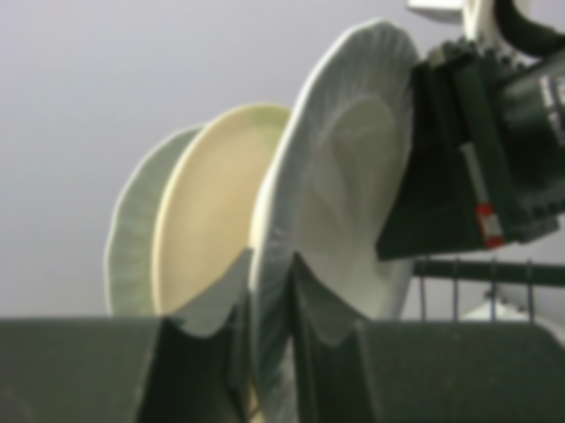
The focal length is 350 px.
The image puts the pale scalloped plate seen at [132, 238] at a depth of 19.4 cm.
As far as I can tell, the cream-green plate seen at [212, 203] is 18.3 cm from the camera.
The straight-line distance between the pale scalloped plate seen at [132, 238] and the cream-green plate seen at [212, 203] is 5.2 cm.
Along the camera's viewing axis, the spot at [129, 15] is 37.0 cm out.
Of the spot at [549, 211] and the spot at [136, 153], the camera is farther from the spot at [136, 153].
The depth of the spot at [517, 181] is 14.3 cm.
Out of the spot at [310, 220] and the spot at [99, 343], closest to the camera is the spot at [99, 343].
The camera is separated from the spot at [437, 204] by 18.1 cm.
